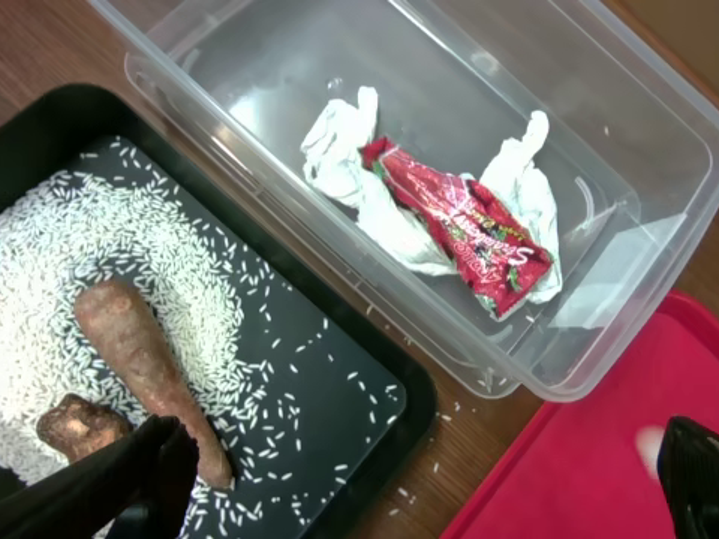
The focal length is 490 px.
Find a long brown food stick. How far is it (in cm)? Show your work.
Position in the image: (113, 312)
Edges: (93, 288), (231, 478)
Span in pixels = sqrt((231 - 93)^2 + (478 - 288)^2) = 235 px
Actual span ≈ 12.3 cm
Distance = focal length * actual span / span in pixels = 490 * 12.3 / 235 = 25.6 cm
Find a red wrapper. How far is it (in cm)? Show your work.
Position in the image: (475, 229)
Edges: (383, 138), (528, 292)
Span in pixels = sqrt((528 - 383)^2 + (292 - 138)^2) = 212 px
Actual span ≈ 13.8 cm
Distance = focal length * actual span / span in pixels = 490 * 13.8 / 212 = 31.9 cm
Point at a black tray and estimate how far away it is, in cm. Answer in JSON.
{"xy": [78, 114], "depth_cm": 27.3}
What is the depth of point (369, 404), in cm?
29.3
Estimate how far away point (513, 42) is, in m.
0.320
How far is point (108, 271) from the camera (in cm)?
28.0
